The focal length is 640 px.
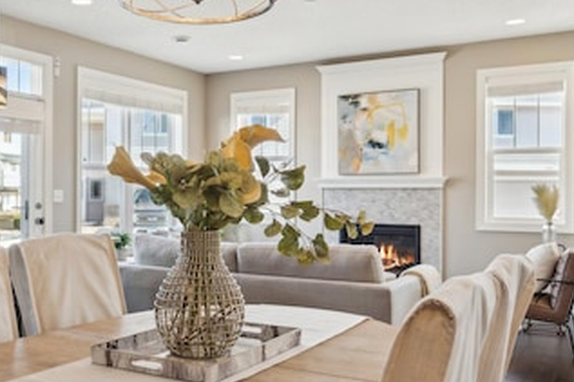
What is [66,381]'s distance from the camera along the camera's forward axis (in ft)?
4.44

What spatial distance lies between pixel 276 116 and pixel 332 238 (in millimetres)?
1700

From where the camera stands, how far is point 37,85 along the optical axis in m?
5.72

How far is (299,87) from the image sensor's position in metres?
7.81

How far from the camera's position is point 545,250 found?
496cm

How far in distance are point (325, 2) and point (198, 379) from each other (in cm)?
448

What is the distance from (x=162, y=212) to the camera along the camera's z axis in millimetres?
7499

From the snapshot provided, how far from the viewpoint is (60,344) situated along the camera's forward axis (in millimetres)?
1710

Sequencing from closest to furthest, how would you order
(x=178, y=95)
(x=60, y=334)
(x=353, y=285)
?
(x=60, y=334), (x=353, y=285), (x=178, y=95)

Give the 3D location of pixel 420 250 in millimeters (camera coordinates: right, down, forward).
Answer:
(1398, 640, 7027)

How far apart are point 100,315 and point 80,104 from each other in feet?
14.4

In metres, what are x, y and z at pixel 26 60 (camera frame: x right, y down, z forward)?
(-2.39, -1.20, 5.61)

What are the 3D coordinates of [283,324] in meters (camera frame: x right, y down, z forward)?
(-0.02, 0.42, 2.02)

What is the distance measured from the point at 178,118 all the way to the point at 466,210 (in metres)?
3.50

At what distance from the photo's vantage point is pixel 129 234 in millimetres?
6859

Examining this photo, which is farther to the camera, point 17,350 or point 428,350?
point 17,350

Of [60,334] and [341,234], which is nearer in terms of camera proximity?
[60,334]

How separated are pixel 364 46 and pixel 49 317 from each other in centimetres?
554

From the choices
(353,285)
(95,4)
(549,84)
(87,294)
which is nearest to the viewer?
(87,294)

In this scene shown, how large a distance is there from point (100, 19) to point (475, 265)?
445 centimetres

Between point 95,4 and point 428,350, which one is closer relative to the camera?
point 428,350

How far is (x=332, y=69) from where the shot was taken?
296 inches

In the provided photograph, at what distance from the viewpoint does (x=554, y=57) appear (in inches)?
260
